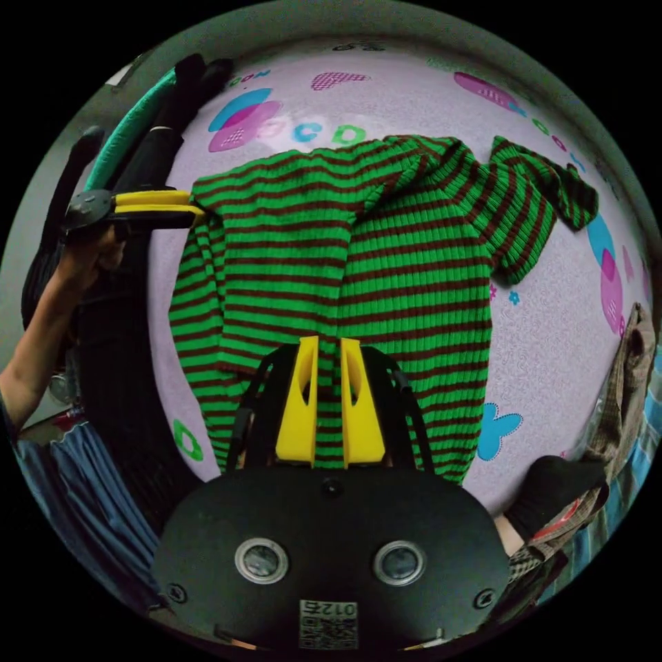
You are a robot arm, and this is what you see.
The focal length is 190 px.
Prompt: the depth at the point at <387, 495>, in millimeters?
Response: roughly 42 millimeters

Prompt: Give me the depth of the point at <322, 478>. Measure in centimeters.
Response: roughly 4.7 centimeters

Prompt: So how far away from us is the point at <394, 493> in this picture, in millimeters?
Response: roughly 42 millimeters

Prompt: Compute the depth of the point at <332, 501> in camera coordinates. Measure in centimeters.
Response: roughly 4.1 centimeters

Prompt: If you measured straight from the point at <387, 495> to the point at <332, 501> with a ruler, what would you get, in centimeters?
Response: roughly 1.5 centimeters

